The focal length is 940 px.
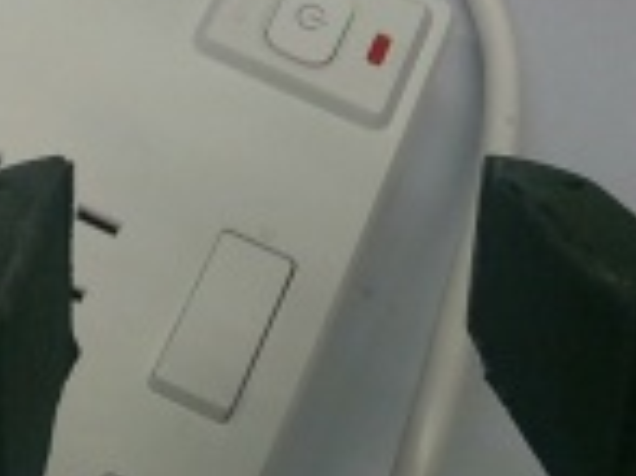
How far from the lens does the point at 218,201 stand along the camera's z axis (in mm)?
161

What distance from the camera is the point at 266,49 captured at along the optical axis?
17.2cm

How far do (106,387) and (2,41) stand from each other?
6.5cm

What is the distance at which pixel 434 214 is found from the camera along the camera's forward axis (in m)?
0.196

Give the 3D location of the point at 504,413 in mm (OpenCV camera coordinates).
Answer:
(34, 32, 186)

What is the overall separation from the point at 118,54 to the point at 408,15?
5.6cm

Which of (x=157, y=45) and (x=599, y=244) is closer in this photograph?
(x=599, y=244)

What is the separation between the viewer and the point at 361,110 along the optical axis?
171 mm

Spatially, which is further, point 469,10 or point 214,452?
point 469,10

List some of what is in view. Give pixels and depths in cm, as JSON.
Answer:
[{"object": "strip", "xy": [183, 222], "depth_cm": 15.9}, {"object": "red light", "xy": [382, 49], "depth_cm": 17.6}]

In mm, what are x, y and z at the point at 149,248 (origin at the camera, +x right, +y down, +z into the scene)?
(-29, 2, 156)

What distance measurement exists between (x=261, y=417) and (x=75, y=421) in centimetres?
2.9

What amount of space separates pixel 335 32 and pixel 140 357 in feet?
0.230

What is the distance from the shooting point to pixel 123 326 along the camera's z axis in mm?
151

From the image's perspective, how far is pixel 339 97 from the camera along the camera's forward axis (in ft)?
0.562

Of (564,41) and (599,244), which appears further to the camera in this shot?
(564,41)

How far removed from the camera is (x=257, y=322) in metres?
0.155

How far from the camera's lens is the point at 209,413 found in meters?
0.149
